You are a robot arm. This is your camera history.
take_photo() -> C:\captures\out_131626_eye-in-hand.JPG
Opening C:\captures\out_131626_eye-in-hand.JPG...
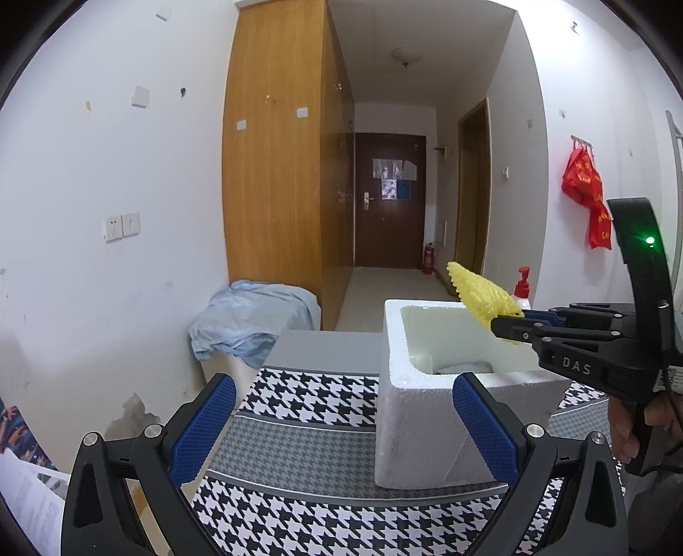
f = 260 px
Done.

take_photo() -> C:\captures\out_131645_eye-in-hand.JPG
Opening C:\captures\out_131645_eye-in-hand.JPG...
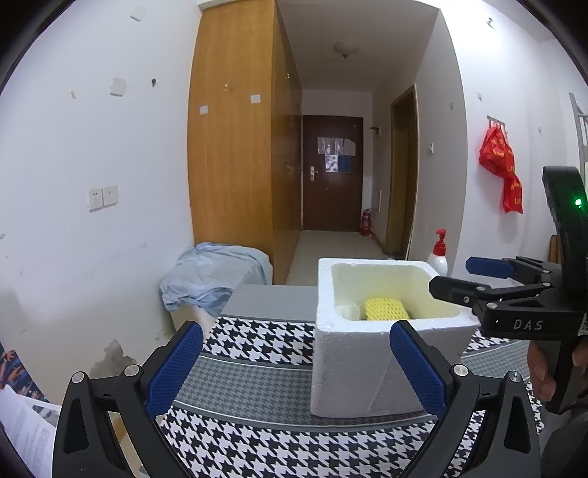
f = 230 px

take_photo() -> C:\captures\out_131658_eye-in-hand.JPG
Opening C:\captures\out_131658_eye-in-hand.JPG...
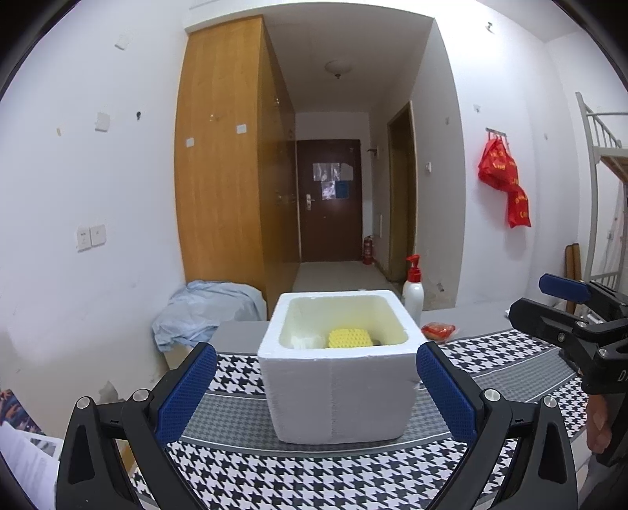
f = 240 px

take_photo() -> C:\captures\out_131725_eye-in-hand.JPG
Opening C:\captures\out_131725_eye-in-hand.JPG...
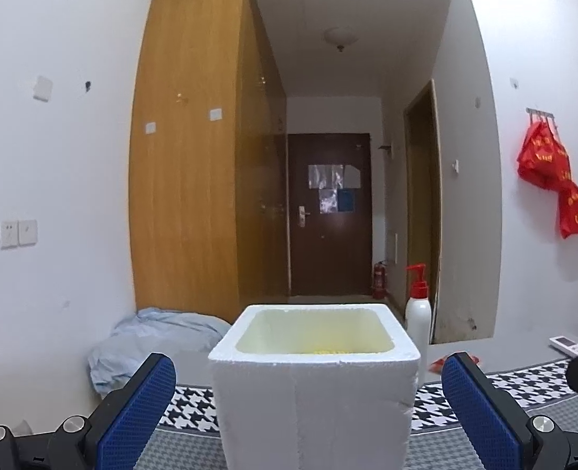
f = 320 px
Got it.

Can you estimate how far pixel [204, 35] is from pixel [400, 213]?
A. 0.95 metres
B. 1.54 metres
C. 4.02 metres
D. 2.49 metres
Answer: D.
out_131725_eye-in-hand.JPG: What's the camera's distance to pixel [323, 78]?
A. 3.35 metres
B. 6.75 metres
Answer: A.
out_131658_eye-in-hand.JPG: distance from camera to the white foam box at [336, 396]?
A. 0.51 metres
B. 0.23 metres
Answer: B.
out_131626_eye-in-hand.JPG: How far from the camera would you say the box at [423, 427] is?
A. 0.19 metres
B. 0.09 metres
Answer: A.
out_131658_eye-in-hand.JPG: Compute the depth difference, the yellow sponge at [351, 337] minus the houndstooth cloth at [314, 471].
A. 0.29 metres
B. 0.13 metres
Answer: B.
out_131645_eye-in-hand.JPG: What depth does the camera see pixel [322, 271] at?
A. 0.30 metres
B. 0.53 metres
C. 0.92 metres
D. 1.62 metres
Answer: A.
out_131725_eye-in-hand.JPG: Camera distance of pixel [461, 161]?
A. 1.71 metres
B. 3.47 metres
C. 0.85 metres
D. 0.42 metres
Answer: A.
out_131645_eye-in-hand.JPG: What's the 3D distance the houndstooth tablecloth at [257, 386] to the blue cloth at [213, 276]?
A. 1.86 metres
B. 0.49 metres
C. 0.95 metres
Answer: C.
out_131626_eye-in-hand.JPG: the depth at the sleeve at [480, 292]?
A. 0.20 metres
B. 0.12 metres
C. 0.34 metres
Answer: A.
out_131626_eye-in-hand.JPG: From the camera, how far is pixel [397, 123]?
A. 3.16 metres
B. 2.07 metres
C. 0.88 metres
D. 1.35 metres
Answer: A.
